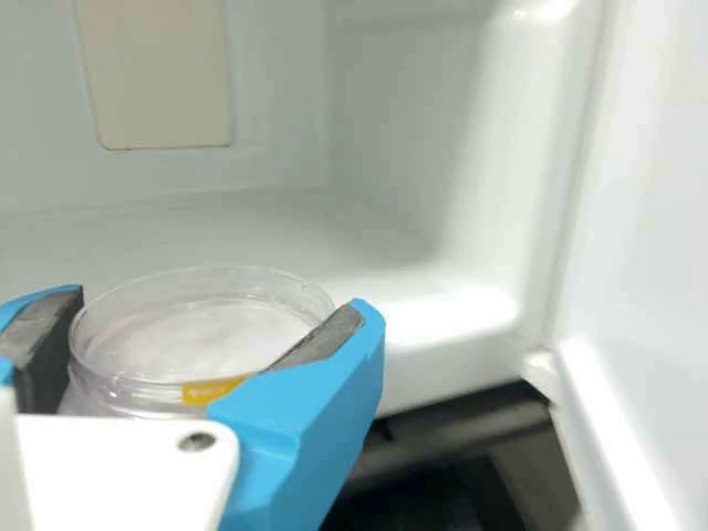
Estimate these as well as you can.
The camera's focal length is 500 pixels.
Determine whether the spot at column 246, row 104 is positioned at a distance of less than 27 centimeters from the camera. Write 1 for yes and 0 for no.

0

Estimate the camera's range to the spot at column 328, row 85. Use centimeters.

~38.3 centimeters.

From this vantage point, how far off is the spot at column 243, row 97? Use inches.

~14.6 inches.

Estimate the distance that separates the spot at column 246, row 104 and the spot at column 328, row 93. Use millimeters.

~63 millimeters.

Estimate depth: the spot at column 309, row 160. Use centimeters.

~40.3 centimeters.

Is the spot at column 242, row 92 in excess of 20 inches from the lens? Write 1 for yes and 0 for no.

0

